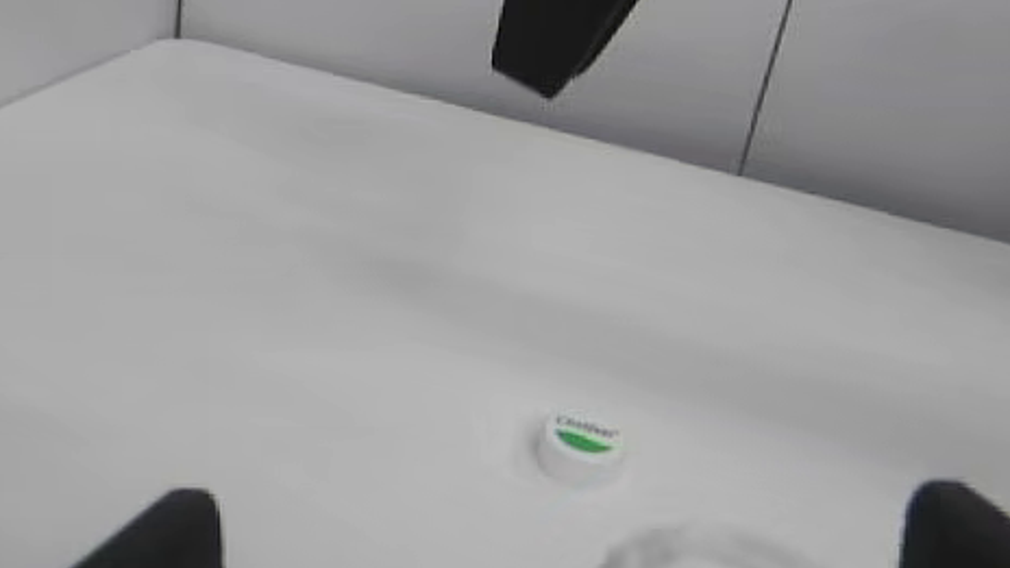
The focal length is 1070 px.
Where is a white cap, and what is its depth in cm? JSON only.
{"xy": [575, 449], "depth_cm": 35.5}
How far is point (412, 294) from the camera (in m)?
0.428
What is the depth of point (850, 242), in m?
0.568
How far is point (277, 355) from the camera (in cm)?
37.4
